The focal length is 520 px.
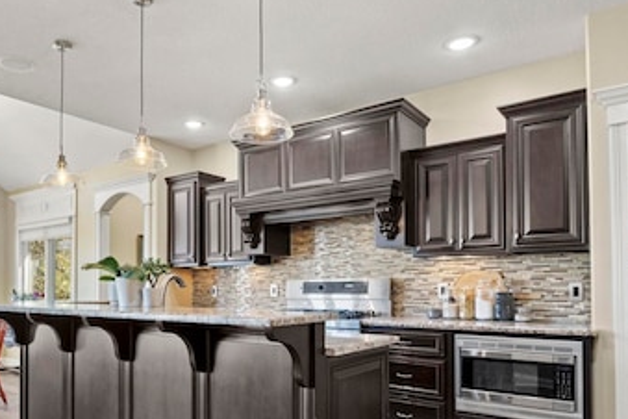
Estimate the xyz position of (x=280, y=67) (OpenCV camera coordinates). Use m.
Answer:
(-0.28, -1.06, 4.16)

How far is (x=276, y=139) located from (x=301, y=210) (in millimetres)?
1924

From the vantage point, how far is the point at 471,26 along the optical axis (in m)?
3.72

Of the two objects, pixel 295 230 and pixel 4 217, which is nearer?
pixel 295 230

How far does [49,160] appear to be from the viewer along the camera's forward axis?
6.91m

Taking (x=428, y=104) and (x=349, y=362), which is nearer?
(x=349, y=362)

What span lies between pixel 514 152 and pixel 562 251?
74 cm

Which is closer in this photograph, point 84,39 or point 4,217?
point 84,39

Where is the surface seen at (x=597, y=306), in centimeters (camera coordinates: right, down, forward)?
(169, 61, 337)

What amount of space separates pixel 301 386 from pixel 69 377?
177cm

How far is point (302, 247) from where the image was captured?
208 inches

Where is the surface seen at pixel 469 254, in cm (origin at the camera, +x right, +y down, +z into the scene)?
(116, 37, 417)

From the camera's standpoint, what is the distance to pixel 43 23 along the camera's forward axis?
10.8 ft

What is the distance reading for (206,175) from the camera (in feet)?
19.1

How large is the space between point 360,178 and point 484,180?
93cm

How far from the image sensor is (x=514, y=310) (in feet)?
13.1

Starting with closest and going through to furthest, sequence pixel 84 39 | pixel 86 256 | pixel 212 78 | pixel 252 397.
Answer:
1. pixel 252 397
2. pixel 84 39
3. pixel 212 78
4. pixel 86 256

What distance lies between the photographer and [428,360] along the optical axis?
372 cm

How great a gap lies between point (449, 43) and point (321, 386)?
274cm

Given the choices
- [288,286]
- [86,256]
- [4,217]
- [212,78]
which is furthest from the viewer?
[4,217]

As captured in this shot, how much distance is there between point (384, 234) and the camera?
4438 mm

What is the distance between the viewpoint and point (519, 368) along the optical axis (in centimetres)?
344

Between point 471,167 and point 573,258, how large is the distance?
3.12ft
